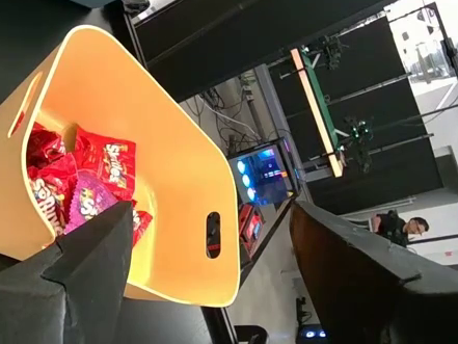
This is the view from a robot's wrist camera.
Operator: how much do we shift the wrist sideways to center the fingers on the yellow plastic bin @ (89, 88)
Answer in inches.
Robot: 4.0in left.
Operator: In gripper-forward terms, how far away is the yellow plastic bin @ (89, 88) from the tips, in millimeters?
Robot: 248mm more.
